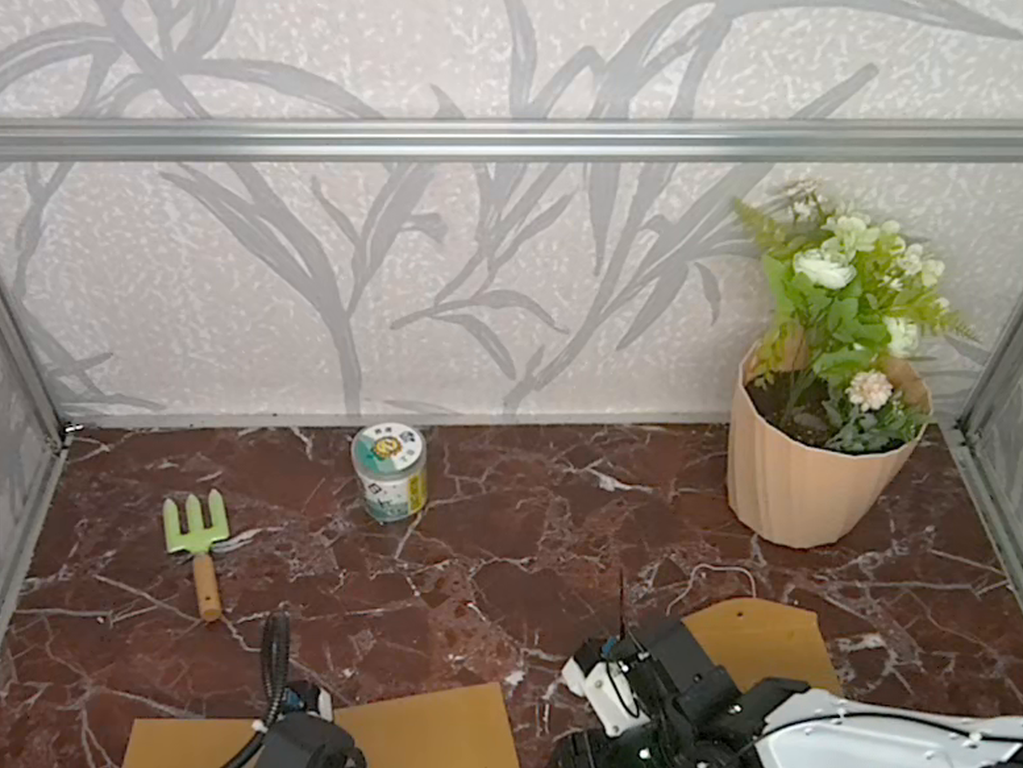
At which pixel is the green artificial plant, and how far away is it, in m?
(856, 306), 0.928 m
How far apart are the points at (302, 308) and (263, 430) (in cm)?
17.3
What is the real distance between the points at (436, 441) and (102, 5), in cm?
57.9
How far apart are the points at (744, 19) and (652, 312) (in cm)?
34.2
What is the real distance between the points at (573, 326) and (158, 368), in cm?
51.5
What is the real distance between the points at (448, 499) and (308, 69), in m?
0.488
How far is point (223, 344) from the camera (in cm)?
118.3
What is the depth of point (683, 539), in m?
1.114
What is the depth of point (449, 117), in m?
0.966
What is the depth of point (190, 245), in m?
1.073
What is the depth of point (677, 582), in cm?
107.1
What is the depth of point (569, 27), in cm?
90.3
